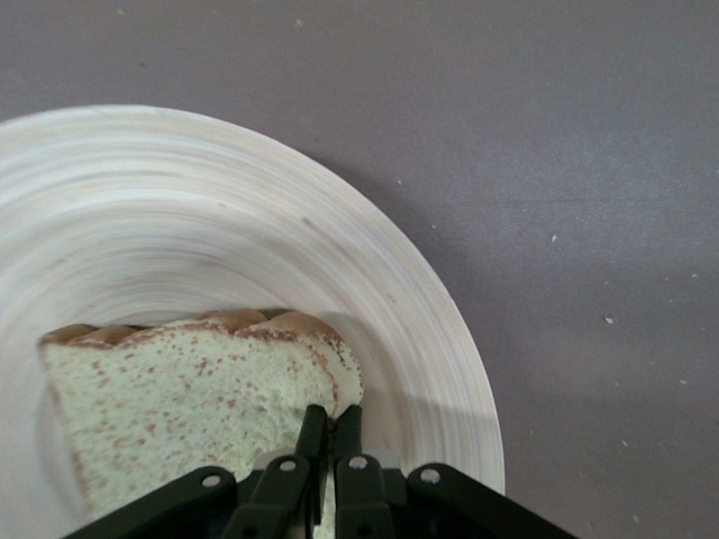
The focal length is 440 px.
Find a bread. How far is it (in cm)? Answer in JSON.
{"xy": [181, 403], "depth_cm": 16.5}
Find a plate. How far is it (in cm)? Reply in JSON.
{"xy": [224, 213], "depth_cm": 16.7}
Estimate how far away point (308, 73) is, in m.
0.188
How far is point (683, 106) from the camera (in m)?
0.180
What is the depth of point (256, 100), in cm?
19.0
